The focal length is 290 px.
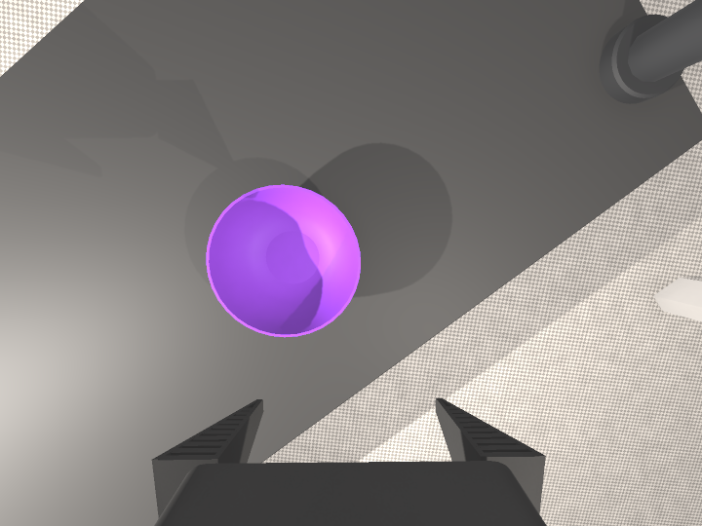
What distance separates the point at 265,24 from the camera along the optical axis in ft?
1.120

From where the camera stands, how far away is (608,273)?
126.6 centimetres

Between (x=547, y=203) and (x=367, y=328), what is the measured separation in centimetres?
28.6

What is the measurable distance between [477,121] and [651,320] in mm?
1569

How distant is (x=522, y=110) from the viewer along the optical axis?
1.185ft

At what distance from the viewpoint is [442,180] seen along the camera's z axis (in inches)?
14.58

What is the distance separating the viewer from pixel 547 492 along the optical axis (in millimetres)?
1407

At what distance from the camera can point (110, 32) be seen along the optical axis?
33.8 centimetres

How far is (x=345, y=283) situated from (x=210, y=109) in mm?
266

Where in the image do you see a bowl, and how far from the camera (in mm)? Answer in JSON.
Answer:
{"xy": [283, 260], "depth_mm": 375}

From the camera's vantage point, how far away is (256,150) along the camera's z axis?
360 millimetres

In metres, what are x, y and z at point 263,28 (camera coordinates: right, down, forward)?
(-0.102, -0.274, 0.342)

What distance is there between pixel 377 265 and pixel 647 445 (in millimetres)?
1905

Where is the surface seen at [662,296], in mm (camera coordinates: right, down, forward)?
(1329, 144, 1249)

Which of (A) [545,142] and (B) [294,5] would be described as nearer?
(B) [294,5]

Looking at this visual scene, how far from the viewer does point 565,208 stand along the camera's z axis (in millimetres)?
379

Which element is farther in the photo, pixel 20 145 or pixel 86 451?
pixel 86 451
